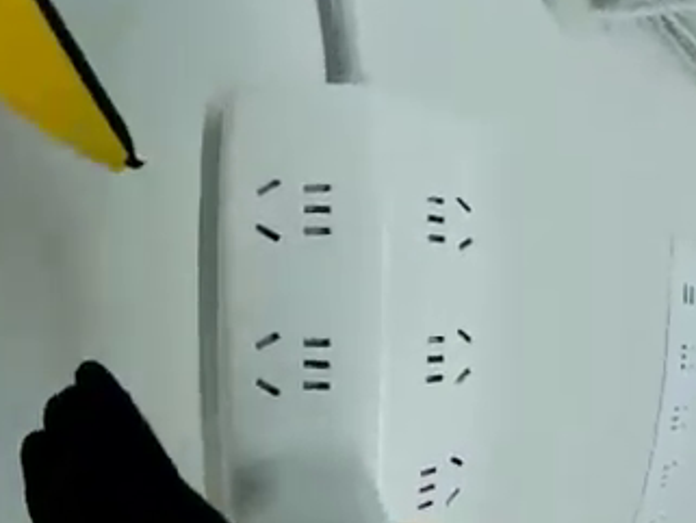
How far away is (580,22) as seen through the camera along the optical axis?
227 millimetres

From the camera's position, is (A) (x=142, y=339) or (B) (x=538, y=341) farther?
(B) (x=538, y=341)

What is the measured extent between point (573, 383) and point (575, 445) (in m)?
0.035

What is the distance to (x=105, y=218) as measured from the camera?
14.3 cm

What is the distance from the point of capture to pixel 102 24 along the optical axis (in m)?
0.144

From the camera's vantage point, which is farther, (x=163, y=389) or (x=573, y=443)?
(x=573, y=443)

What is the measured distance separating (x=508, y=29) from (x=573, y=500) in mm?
254

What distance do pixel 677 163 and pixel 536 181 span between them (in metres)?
0.150

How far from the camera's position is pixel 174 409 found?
14.6 centimetres

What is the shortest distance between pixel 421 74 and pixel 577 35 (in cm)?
12.1

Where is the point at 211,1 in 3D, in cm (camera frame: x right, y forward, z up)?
(-5.2, 15.9, 10.8)

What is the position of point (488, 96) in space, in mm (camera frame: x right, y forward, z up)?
(67, 204, 81)

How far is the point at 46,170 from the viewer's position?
0.136 meters

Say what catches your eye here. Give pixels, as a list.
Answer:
- white charger (311, 515)
- white power strip (339, 313)

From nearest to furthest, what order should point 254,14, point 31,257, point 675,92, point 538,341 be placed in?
point 31,257 < point 254,14 < point 538,341 < point 675,92

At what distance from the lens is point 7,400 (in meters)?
0.125

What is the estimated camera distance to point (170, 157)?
15.1 centimetres

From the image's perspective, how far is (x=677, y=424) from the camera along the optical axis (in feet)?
0.805
